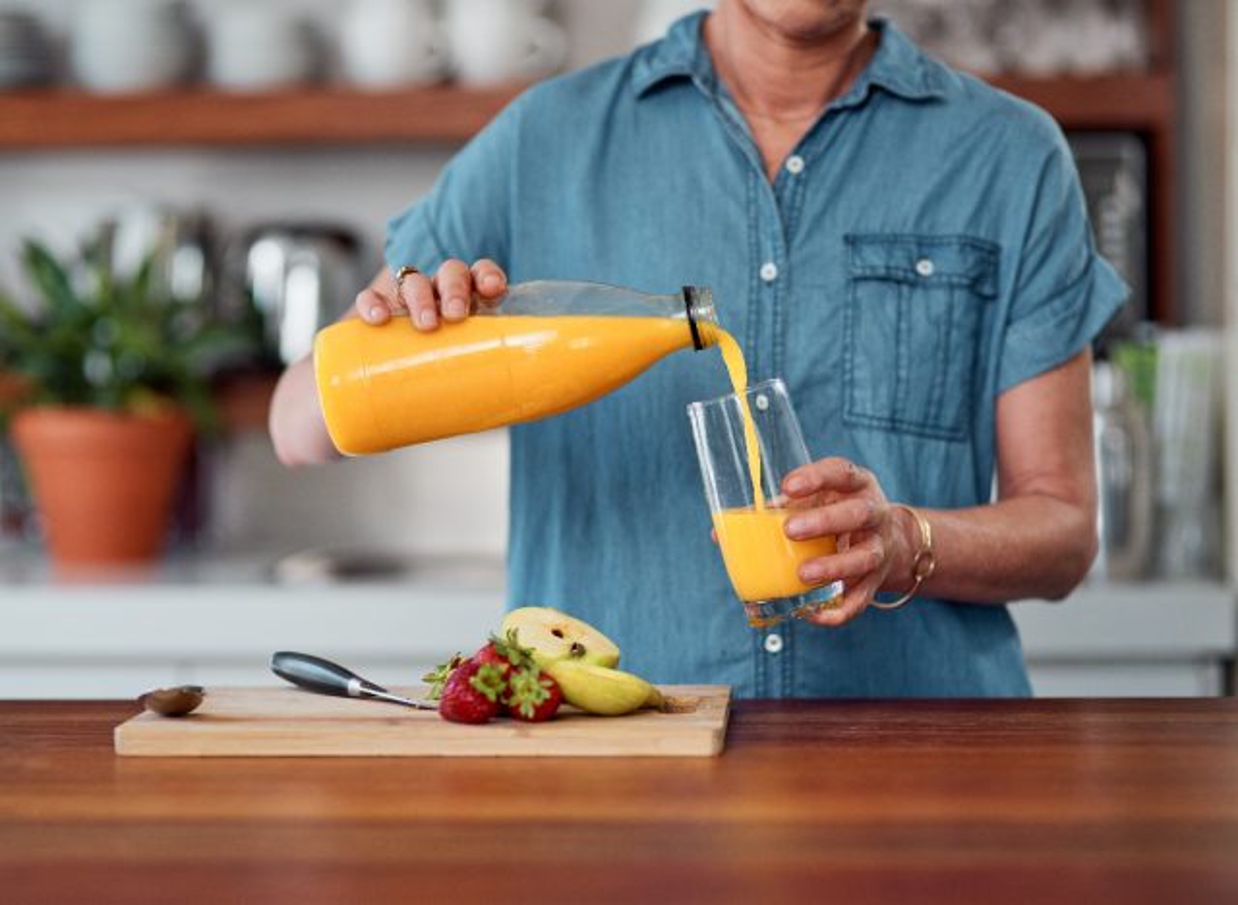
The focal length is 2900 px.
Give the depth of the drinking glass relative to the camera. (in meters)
1.79m
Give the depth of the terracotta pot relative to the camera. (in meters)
3.17m
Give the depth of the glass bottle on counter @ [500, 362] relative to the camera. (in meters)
1.84m
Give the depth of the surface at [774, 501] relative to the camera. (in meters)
1.80m
